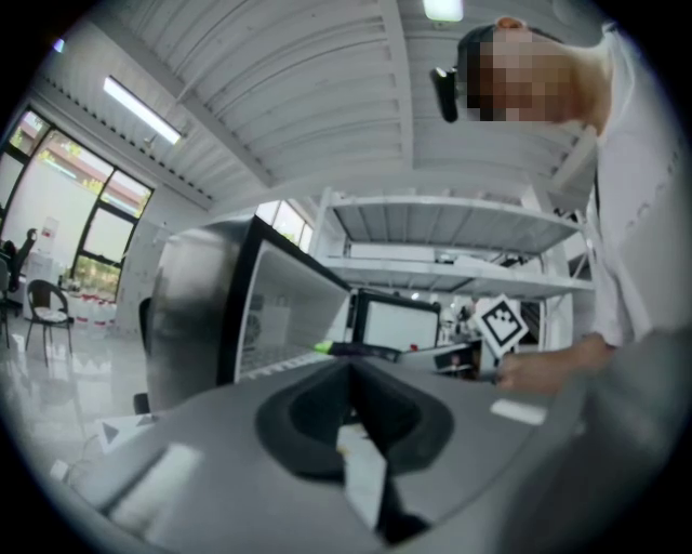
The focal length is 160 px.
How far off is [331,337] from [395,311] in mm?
235

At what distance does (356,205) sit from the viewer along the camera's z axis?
0.99 meters

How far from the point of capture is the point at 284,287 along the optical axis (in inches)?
19.32

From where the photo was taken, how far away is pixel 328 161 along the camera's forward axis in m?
1.80

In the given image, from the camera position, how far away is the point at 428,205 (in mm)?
864

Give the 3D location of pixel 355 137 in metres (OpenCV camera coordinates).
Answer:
(0.078, -1.484, 1.432)

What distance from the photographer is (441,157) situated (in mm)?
1425

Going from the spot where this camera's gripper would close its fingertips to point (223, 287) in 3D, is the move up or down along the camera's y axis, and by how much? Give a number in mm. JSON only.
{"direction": "up", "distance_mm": 43}

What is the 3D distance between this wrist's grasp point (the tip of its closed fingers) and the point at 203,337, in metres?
0.17

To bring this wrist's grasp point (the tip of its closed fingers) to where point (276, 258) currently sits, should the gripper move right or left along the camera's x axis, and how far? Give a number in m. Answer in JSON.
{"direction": "left", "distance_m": 0.106}

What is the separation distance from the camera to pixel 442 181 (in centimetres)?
145.3

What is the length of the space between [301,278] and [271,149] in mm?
2233

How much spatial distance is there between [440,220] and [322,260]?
0.84m

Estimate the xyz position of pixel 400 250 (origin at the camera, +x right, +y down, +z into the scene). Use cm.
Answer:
(120.2, -60.1, 359.5)

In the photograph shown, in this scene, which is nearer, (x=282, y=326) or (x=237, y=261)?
(x=237, y=261)

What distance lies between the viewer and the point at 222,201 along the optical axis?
8.706 ft

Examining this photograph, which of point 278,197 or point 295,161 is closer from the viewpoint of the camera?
point 295,161

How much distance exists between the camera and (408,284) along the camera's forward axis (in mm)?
1184

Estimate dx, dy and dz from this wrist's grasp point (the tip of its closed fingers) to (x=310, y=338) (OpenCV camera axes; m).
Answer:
(-0.128, 0.146, 0.393)

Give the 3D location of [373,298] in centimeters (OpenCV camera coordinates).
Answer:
(8.4, 7.0, 52.4)

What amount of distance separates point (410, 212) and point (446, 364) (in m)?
1.03

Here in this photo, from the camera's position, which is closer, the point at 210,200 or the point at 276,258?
the point at 276,258

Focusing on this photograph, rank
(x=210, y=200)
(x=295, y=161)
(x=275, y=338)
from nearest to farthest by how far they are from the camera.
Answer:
(x=275, y=338)
(x=295, y=161)
(x=210, y=200)

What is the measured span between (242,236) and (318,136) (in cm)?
199.5

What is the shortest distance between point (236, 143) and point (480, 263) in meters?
5.08

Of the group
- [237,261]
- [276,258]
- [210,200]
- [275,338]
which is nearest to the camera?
[237,261]

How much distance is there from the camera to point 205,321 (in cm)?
14.2
